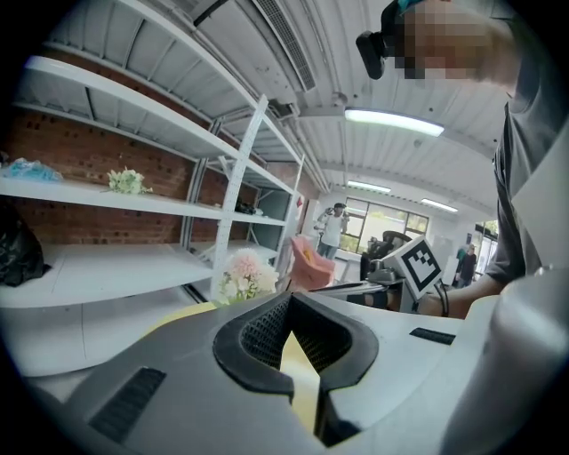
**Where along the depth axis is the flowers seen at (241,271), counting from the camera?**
Roughly 0.23 meters.

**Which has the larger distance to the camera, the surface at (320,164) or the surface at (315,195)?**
The surface at (315,195).

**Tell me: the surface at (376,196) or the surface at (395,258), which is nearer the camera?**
The surface at (395,258).

